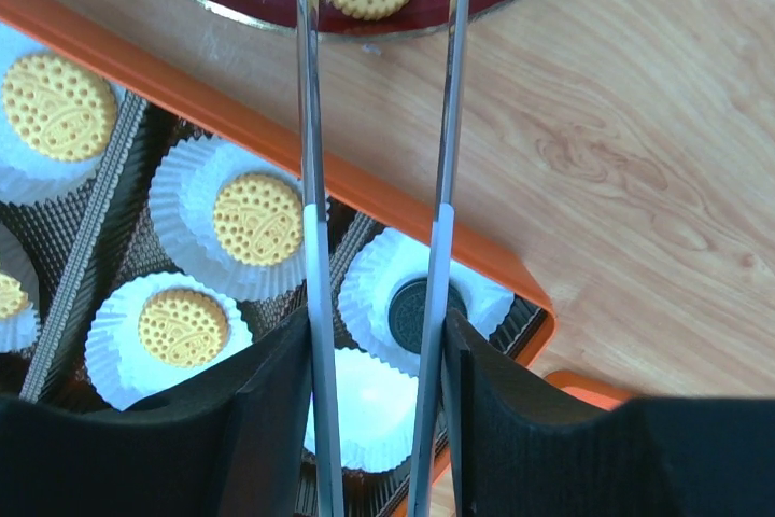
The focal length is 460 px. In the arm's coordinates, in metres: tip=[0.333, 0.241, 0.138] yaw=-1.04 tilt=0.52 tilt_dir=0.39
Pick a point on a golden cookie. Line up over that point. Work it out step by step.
Golden cookie: pixel (257, 205)
Where the gripper would land: (371, 227)
Error right in the picture: about -0.057 m
Error up in the picture: about 0.014 m
Picture right, in the arm's axes = (cos(yaw), sin(yaw)) = (cos(-1.04), sin(-1.04)) = (0.506, -0.862)
Picture up, in the arm's axes = (-sin(yaw), cos(yaw)) = (0.862, 0.506)
Move = error right * picture right + error up * picture up = -0.057 * (0.506, -0.862) + 0.014 * (0.862, 0.506) = (-0.017, 0.056) m
New position = tip + move = (0.333, 0.241) + (-0.017, 0.056) = (0.316, 0.297) m
Length of the move = sqrt((-0.017)^2 + 0.056^2) = 0.059 m
Lined up already (within 0.02 m)? 0.059 >= 0.02, so no
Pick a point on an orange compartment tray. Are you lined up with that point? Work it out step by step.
Orange compartment tray: pixel (257, 137)
Where the gripper would land: (371, 227)
Error right in the picture: about -0.046 m
Error up in the picture: about 0.050 m
Picture right, in the arm's axes = (cos(yaw), sin(yaw)) = (cos(-1.04), sin(-1.04)) = (0.506, -0.862)
Picture up, in the arm's axes = (-sin(yaw), cos(yaw)) = (0.862, 0.506)
Move = error right * picture right + error up * picture up = -0.046 * (0.506, -0.862) + 0.050 * (0.862, 0.506) = (0.020, 0.065) m
New position = tip + move = (0.333, 0.241) + (0.020, 0.065) = (0.353, 0.306) m
Length of the move = sqrt(0.020^2 + 0.065^2) = 0.068 m
Lined up (within 0.02 m)? 0.068 >= 0.02, so no
